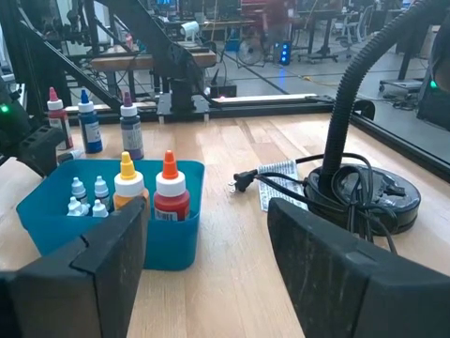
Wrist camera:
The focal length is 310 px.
Measure how far the red-capped bottle near (172, 196) is from the gripper's fingertips. Measure in centimetres.
16.3 cm
The teal tray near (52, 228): lateral and vertical shift needed to align the TCP, in centimetres?
left: 13.1 cm, then down: 9.6 cm
How far ahead of the fingertips, in the direction they point, is the teal tray, in centimetres?
15.1 cm
